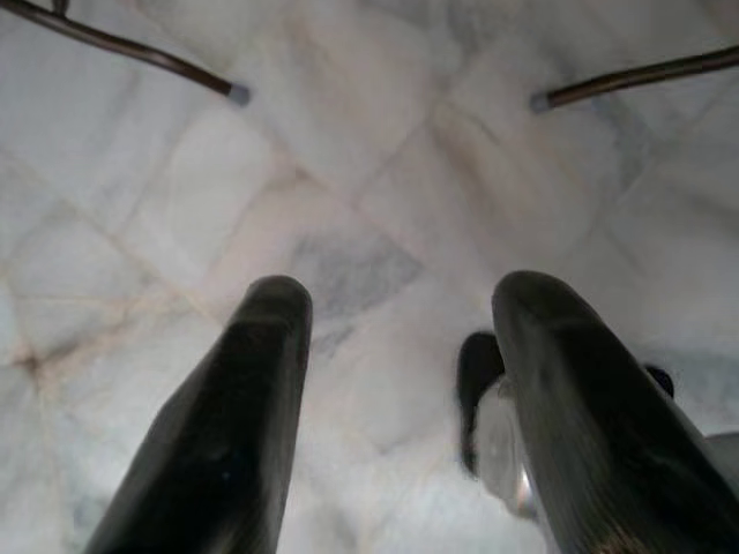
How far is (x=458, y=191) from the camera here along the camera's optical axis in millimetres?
633

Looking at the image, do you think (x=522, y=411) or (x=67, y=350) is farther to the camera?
(x=67, y=350)

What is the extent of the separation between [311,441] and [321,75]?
1.644 ft

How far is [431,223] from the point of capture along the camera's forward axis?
63.3 centimetres

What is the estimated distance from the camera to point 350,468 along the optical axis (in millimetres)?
620

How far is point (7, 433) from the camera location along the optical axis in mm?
650

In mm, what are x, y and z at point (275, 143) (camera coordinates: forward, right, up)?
(646, -135, 185)

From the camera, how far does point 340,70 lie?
646 mm

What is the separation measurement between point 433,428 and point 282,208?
36.0 centimetres

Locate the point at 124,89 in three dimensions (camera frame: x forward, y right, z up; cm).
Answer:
(66.0, -35.4, 26.8)

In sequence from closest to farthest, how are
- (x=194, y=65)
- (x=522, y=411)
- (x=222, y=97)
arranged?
(x=522, y=411) → (x=194, y=65) → (x=222, y=97)

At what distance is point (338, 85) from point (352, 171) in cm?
12.2

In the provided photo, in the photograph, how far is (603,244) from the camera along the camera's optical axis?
621mm

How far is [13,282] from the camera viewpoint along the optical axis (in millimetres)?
656

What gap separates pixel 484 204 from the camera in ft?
2.071

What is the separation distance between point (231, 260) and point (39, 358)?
305 mm

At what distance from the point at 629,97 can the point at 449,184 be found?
270 millimetres

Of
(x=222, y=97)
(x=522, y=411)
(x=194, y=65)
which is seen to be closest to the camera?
(x=522, y=411)

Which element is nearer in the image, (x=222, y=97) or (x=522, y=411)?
(x=522, y=411)

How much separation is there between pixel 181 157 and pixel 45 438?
1.423ft

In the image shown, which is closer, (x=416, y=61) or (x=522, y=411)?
(x=522, y=411)

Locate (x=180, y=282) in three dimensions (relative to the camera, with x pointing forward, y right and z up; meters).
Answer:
(0.645, -0.266, -0.007)

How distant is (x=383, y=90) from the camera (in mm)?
643
